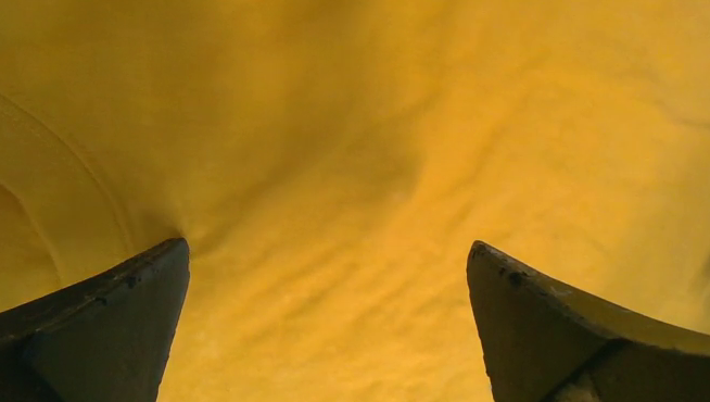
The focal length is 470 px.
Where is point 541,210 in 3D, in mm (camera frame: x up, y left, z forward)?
(-4, -85, 220)

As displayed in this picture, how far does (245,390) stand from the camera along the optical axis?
0.196 m

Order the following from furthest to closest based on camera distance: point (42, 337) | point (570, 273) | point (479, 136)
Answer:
point (570, 273) → point (479, 136) → point (42, 337)

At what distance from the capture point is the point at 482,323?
13.6 centimetres

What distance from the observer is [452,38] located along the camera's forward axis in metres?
0.156

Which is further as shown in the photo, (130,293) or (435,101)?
(435,101)

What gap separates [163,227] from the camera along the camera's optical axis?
14.5 cm

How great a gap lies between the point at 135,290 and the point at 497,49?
13.9cm

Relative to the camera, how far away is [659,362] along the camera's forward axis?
64 millimetres

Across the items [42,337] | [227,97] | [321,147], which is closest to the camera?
[42,337]

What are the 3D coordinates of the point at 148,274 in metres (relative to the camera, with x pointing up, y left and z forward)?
(-0.018, 0.052, 0.115)

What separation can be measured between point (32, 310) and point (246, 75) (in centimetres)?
8.1

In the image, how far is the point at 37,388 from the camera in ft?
0.237

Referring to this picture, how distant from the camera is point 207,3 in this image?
0.120 metres

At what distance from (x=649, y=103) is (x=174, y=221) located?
0.687 ft

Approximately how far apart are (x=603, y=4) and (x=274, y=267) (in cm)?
15.7

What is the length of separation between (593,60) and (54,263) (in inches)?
8.14

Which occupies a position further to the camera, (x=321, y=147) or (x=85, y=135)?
(x=321, y=147)

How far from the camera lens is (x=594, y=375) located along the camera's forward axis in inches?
3.10

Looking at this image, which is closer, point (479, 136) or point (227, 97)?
point (227, 97)

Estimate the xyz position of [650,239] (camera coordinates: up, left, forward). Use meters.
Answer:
(-0.022, -0.168, 0.273)

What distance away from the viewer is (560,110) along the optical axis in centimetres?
19.4

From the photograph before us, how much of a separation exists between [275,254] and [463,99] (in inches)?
3.47
